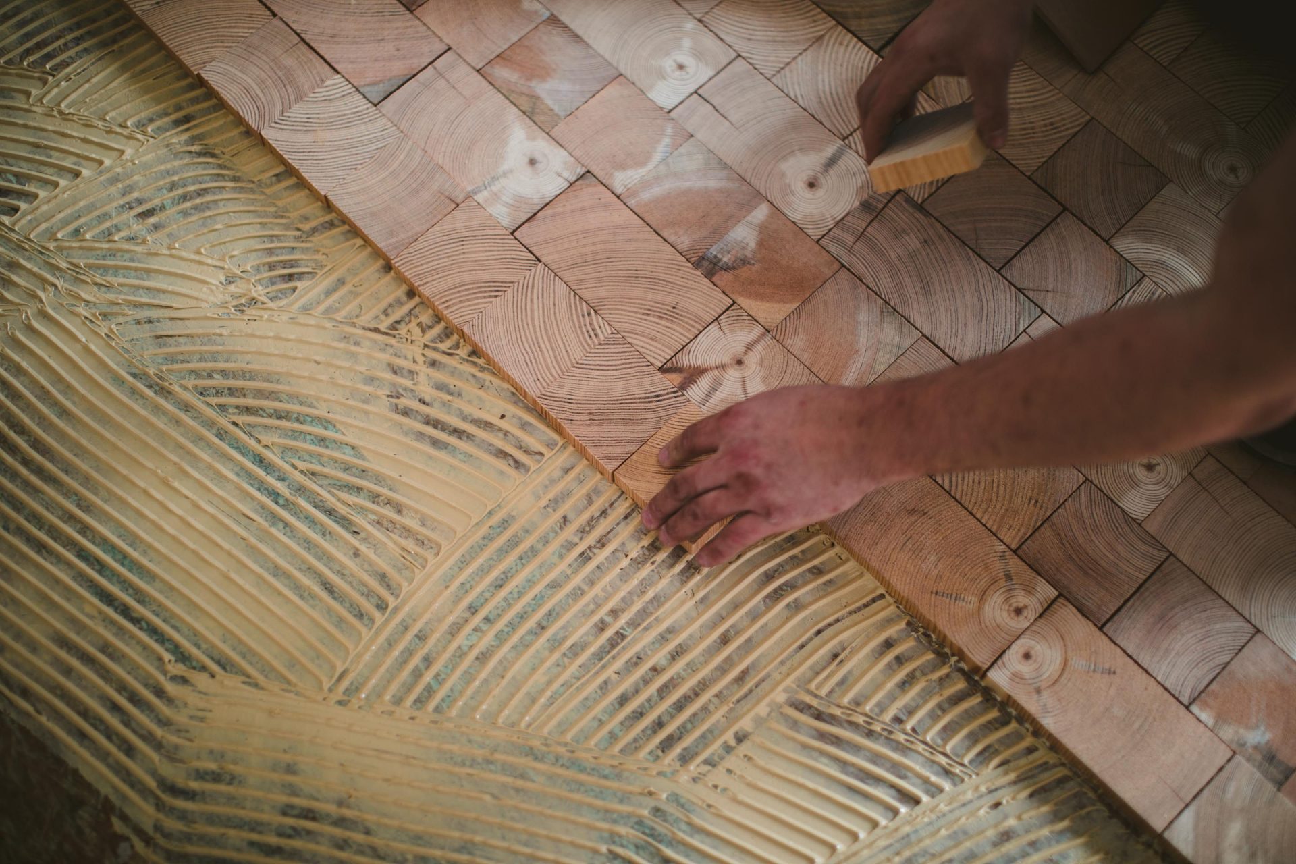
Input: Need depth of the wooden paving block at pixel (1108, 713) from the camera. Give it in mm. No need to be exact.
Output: 692
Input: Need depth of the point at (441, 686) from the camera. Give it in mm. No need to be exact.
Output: 698
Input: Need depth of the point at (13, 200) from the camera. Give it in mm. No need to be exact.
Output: 784
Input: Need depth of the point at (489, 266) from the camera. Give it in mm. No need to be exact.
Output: 764
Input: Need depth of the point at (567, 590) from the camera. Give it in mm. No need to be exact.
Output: 721
